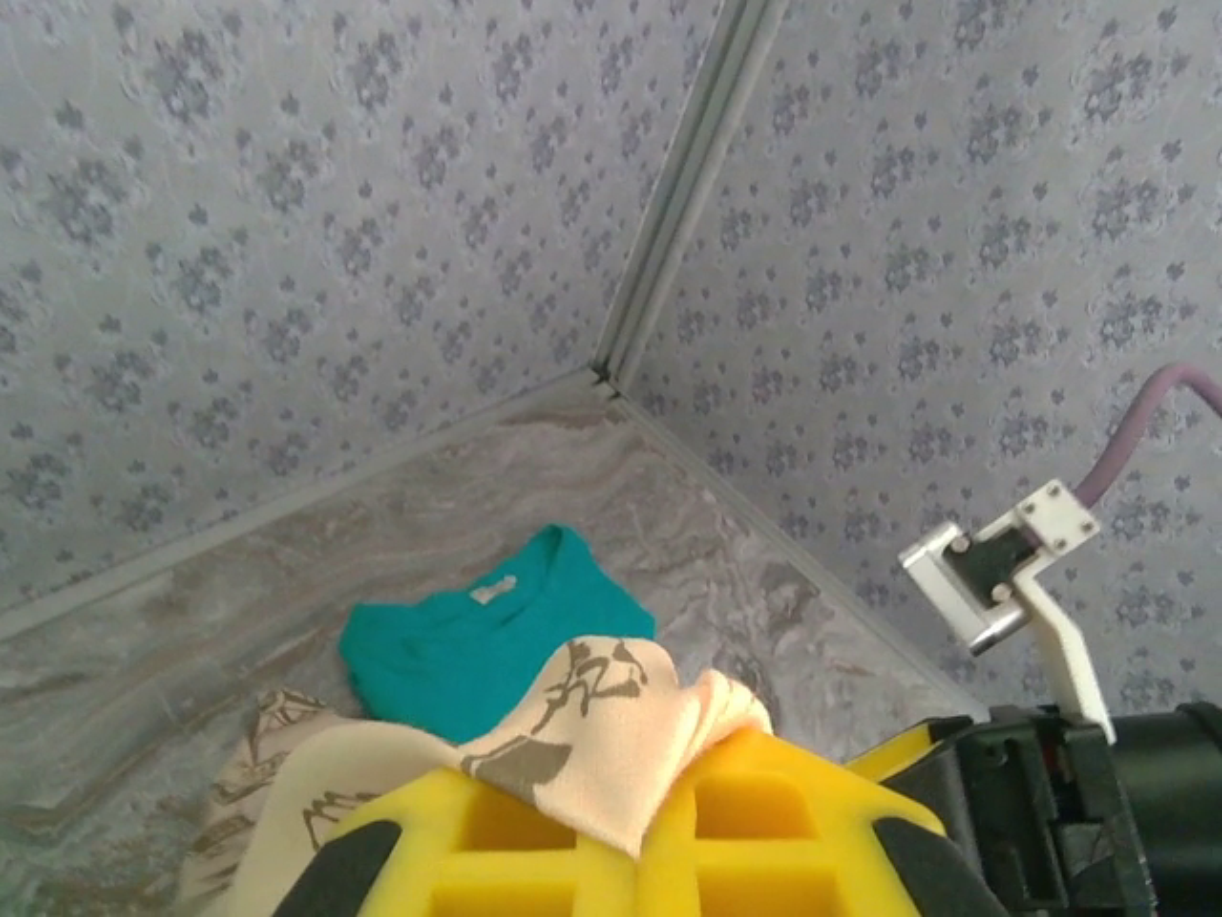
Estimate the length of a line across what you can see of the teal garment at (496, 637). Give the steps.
Real size ≈ 23.0 cm
Endpoints: (359, 695), (618, 587)
Apparent size = sqrt((618 - 359)^2 + (695 - 587)^2) = 281 px
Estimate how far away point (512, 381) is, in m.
0.844
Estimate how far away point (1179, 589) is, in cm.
63.2
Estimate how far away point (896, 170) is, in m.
0.660
